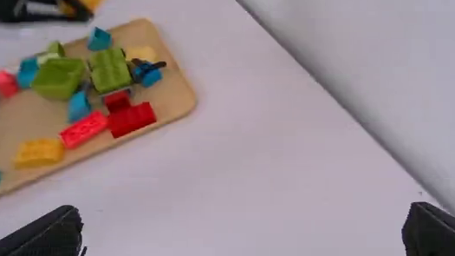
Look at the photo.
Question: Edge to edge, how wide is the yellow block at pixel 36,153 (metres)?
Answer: Approximately 0.036 m

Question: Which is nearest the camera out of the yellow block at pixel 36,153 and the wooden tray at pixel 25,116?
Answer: The yellow block

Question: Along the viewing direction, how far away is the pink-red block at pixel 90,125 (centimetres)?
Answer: Approximately 48.5 cm

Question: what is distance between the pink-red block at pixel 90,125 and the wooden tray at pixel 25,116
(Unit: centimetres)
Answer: Approximately 12.4 cm

